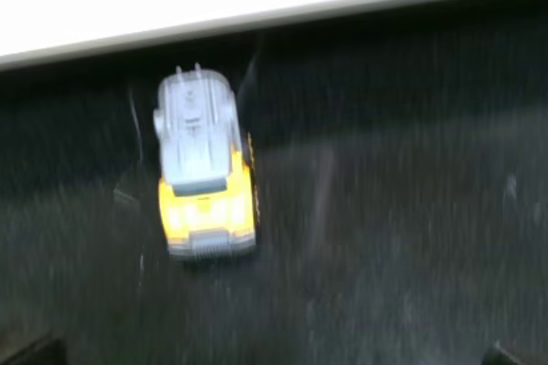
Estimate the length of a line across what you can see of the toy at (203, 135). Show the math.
True size ≈ 11.7 cm
Edge pixels: (199, 67), (210, 254)
Apparent size = √((210 − 199)² + (254 − 67)²) = 187 px
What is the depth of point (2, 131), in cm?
35.5
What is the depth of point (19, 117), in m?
0.360
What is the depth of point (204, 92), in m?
0.263
